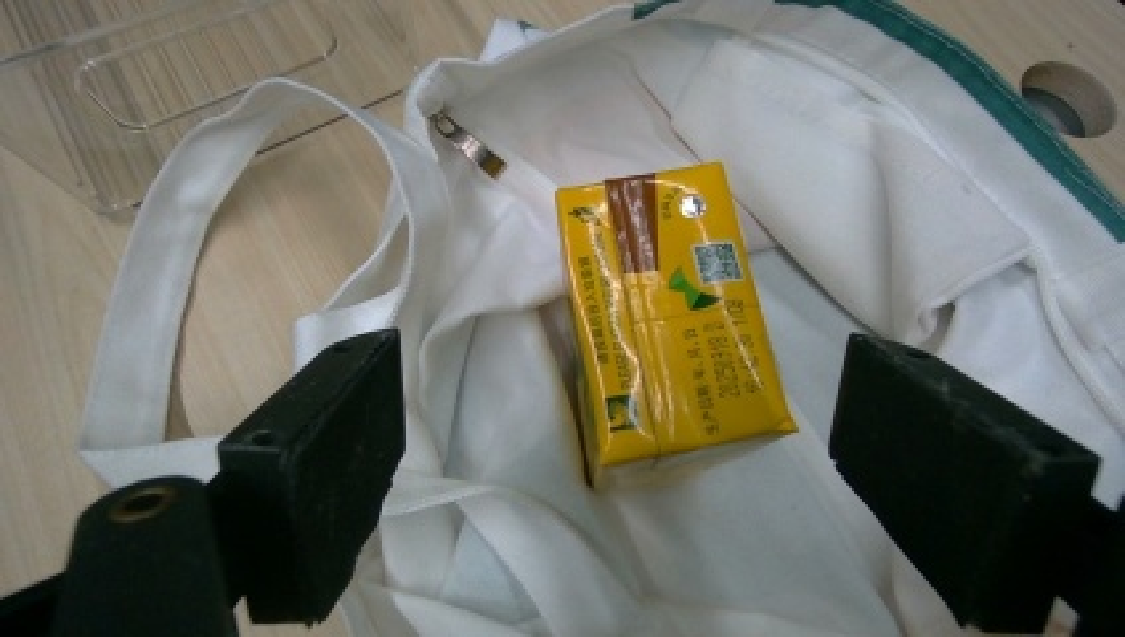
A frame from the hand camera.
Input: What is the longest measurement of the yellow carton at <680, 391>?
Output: 6.1 cm
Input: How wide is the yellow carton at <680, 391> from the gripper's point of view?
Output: 3.8 cm
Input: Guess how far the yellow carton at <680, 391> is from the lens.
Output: 11.6 cm
